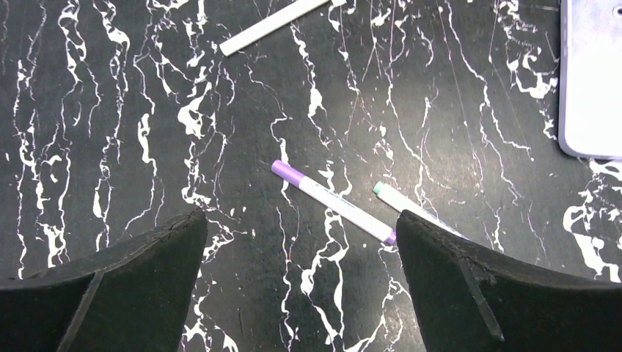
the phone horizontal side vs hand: right
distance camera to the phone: 257 mm
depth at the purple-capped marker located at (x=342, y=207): 269 mm
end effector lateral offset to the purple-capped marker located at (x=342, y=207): right: 34 mm
